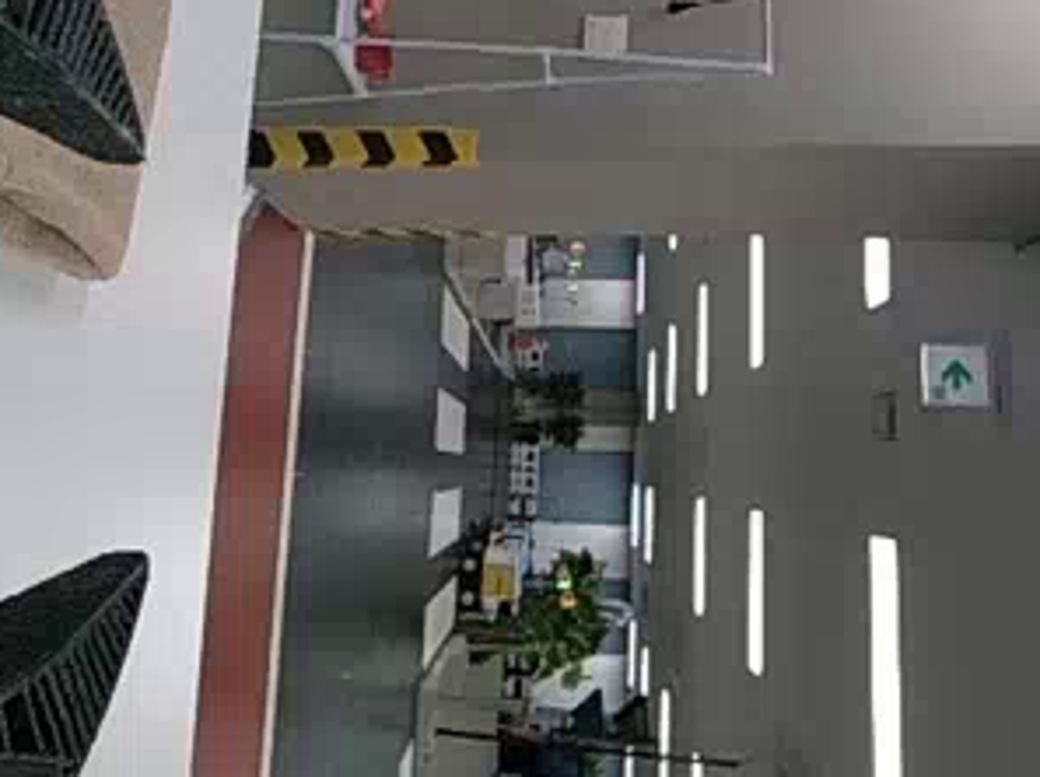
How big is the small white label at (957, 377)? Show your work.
Real size: about 23.7 cm
Edges: (957, 344), (957, 407)
Size in the image = 407 - 344 = 63 px
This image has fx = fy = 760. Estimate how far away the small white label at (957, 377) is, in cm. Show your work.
Distance from the camera = focal length * real size / size in the image = 760 * 23.7 / 63 = 285.9 cm
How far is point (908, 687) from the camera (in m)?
3.45
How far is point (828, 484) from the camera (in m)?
4.64
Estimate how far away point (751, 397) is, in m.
6.59
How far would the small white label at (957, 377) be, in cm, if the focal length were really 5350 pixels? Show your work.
Distance from the camera = focal length * real size / size in the image = 5350 * 23.7 / 63 = 2012.6 cm
